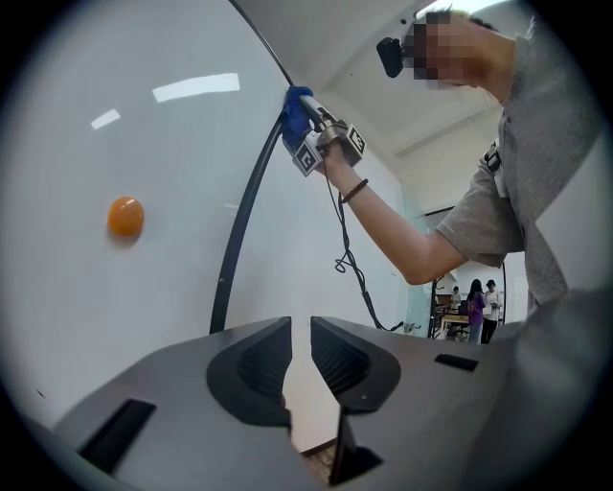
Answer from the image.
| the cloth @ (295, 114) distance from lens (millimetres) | 251 |
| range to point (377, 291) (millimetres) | 896 |
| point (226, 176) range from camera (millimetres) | 514 |
